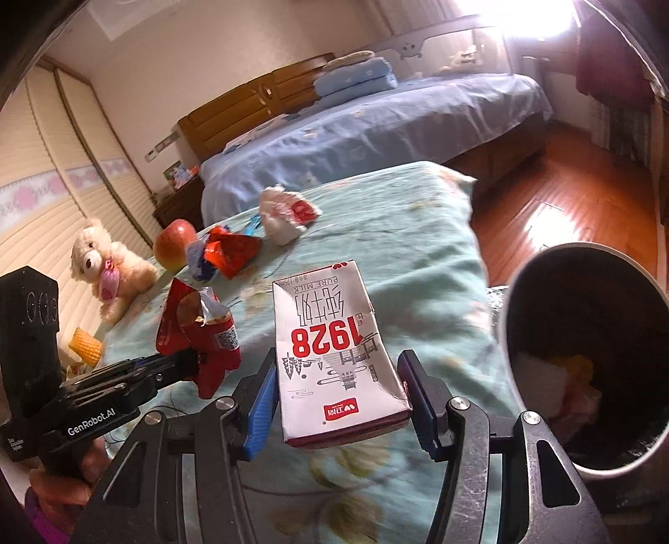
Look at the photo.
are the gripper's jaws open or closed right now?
open, around a milk carton

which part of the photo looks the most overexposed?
the top right, where bright light is washing out the view.

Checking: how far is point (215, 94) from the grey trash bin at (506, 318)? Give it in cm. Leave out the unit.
277.2

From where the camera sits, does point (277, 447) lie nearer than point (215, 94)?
yes

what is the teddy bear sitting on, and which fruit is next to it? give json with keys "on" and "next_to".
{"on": "the cloth-covered surface", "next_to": "apple"}

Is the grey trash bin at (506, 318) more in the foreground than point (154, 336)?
yes

